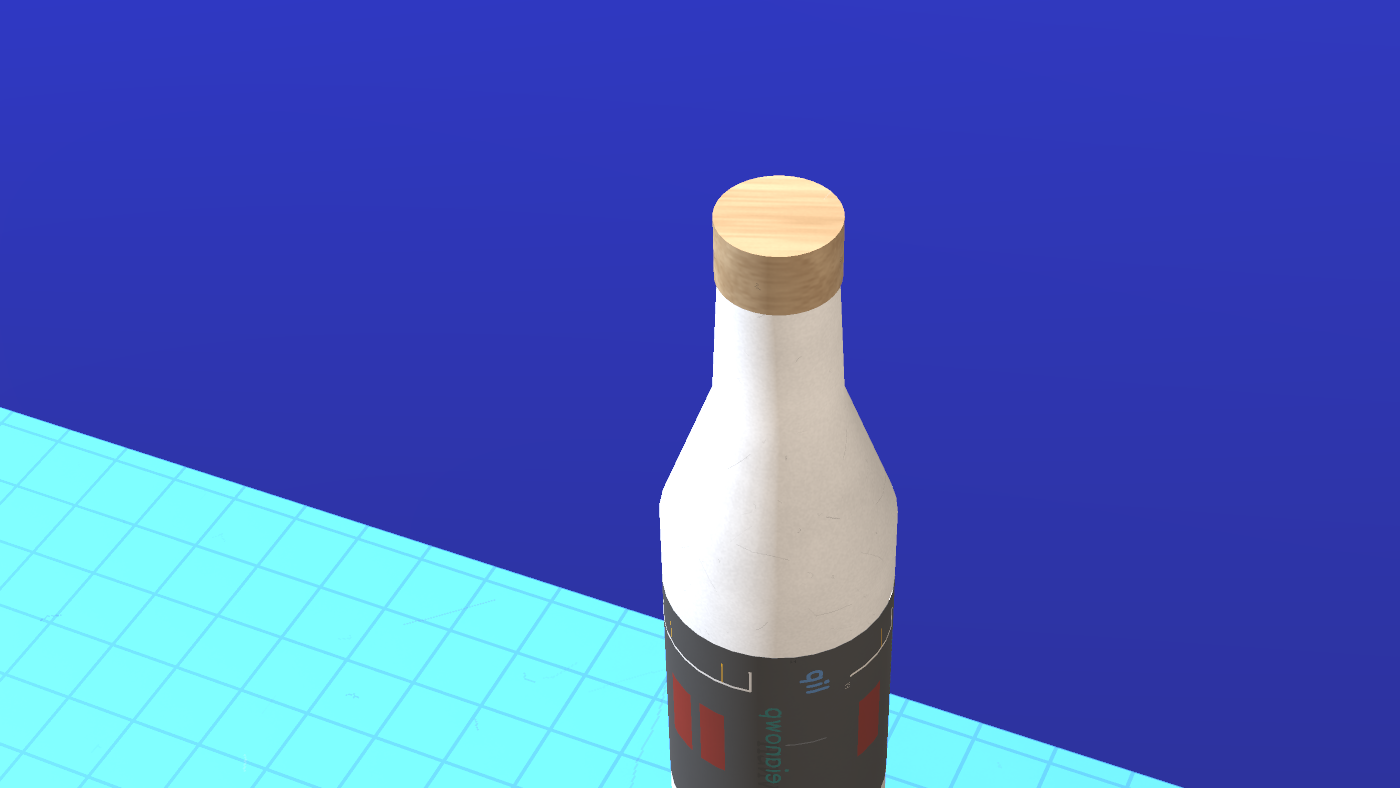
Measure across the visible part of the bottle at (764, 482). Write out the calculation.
Real size ≈ 5.5 cm
Edges: (666, 482), (890, 482)
Size in the image = 890 - 666 = 224 px
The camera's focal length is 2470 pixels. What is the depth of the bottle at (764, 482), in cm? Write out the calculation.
Depth = focal length · real size / size in the image = 2470 · 5.5 / 224 = 60.6 cm
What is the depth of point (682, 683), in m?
0.64
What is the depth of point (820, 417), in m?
0.58
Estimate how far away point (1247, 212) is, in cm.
101.6
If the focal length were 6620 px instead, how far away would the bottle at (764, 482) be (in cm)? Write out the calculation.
Depth = focal length · real size / size in the image = 6620 · 5.5 / 224 = 162.5 cm
